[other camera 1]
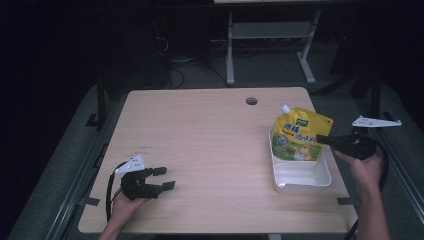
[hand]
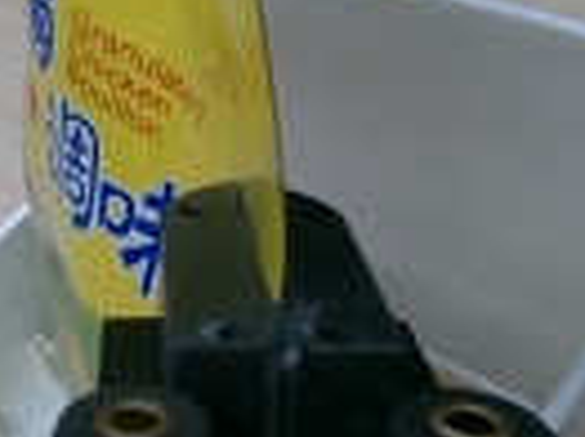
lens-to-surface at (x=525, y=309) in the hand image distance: 25 cm.
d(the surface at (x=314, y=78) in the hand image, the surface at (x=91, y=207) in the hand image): 12 cm.
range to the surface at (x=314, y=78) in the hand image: 24 cm.
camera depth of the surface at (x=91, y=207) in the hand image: 13 cm.
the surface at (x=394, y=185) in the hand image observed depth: 25 cm.
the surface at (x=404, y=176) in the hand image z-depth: 24 cm.
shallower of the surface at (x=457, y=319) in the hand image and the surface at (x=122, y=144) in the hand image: The surface at (x=122, y=144) in the hand image.
